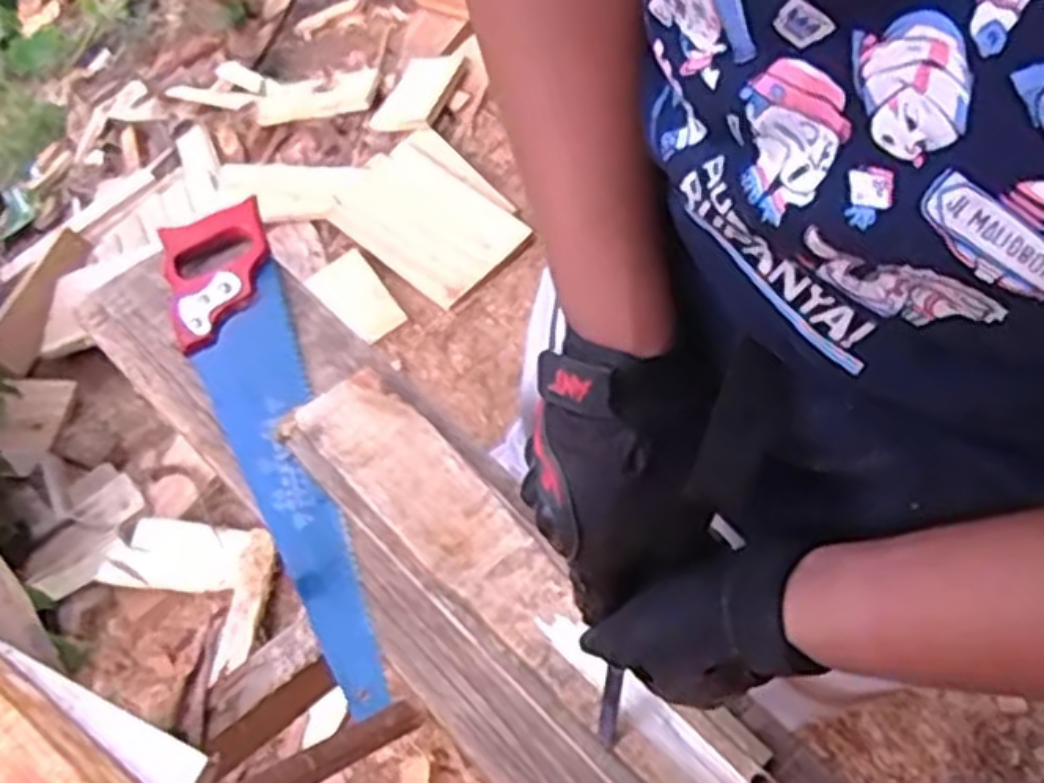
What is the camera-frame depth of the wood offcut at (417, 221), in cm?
173.9
